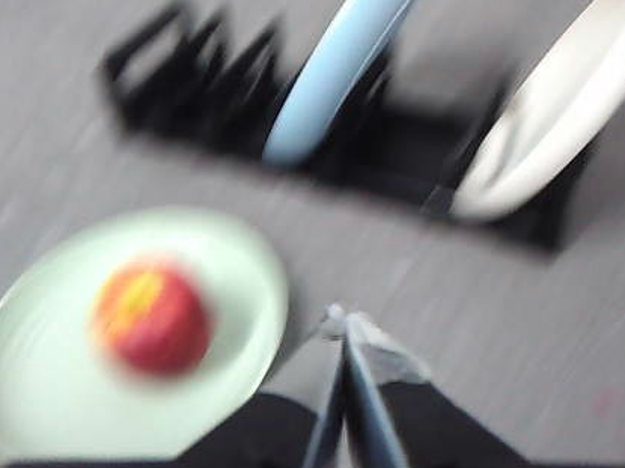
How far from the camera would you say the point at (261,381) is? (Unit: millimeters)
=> I'd say 423 mm.
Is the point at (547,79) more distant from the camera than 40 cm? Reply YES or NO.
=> YES
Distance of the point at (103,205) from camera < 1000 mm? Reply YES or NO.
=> YES
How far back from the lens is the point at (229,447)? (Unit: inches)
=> It's 3.3 in away.
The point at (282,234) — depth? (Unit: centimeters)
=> Somewhere near 52.6 cm.
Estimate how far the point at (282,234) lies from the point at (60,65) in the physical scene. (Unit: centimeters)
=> I'd say 36.5 cm.
